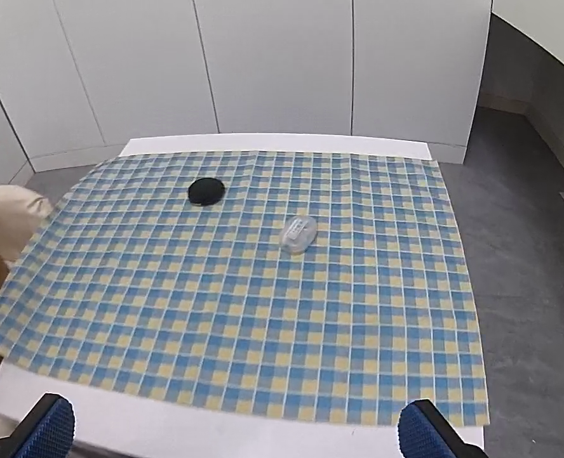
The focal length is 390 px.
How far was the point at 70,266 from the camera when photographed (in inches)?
19.44

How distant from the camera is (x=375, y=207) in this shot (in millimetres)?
547

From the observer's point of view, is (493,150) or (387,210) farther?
(493,150)

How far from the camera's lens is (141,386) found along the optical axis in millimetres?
365

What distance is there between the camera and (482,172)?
1407 mm

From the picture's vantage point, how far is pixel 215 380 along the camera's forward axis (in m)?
0.37

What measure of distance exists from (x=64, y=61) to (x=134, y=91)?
0.982 feet

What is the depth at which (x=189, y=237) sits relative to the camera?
519 mm

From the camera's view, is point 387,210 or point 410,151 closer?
point 387,210

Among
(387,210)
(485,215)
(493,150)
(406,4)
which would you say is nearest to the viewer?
(387,210)

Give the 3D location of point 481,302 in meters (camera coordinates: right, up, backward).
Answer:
(0.561, -0.183, -0.982)

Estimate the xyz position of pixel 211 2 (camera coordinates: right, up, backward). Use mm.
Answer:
(-192, 711, -1061)

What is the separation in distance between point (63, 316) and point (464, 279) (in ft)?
1.66

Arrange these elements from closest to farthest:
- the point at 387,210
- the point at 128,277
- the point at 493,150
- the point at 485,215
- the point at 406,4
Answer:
1. the point at 128,277
2. the point at 387,210
3. the point at 406,4
4. the point at 485,215
5. the point at 493,150

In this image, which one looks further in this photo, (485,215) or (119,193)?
(485,215)

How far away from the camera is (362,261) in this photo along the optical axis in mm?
475

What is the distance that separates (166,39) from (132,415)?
1164 millimetres

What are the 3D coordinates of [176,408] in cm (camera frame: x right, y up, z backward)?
(-10.2, -17.6, -34.7)

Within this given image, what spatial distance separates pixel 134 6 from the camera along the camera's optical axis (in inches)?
41.44

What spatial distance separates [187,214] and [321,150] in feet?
0.82

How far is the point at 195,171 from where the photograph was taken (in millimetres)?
628

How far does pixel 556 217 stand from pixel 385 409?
1.32 metres

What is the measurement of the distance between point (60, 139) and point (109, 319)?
4.403 feet
